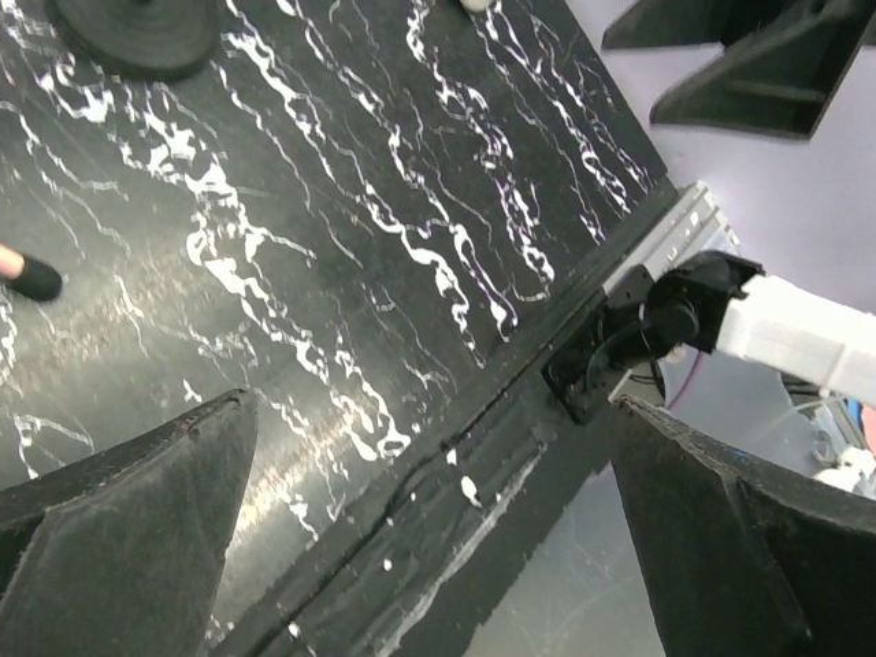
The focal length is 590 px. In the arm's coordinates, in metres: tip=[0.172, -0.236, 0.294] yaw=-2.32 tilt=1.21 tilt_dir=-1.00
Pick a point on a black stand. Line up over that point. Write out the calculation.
Black stand: pixel (149, 40)
Going straight down, the gripper lands at: (193, 456)
Error right in the picture ≈ -0.061 m
Error up in the picture ≈ 0.278 m
Picture right, in the arm's axes = (cos(yaw), sin(yaw)) = (cos(-2.32), sin(-2.32)) = (-0.681, -0.732)
Picture up, in the arm's axes = (-sin(yaw), cos(yaw)) = (0.732, -0.681)
Move = error right × picture right + error up × picture up = -0.061 × (-0.681, -0.732) + 0.278 × (0.732, -0.681) = (0.245, -0.145) m
Goal = tip + move = (0.172, -0.236) + (0.245, -0.145) = (0.417, -0.381) m
Distance to move = √(0.245² + (-0.145)²) = 0.285 m
Already lined up (within 0.02 m)? 0.285 ≥ 0.02, so no
